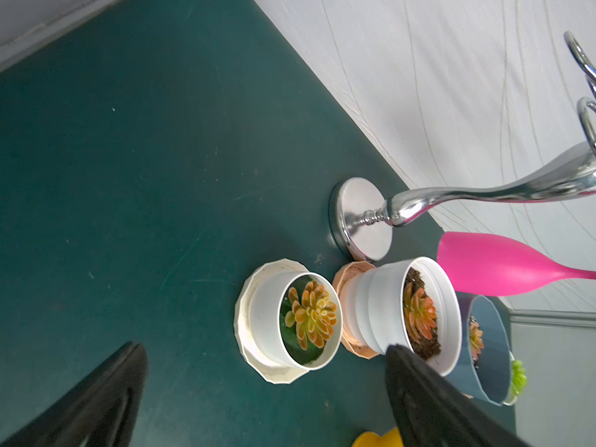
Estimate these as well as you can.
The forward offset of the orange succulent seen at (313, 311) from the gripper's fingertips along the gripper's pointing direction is 12 cm.
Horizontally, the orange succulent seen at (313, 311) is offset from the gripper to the right.
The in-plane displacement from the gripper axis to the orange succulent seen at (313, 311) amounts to 5 cm right and 11 cm down.
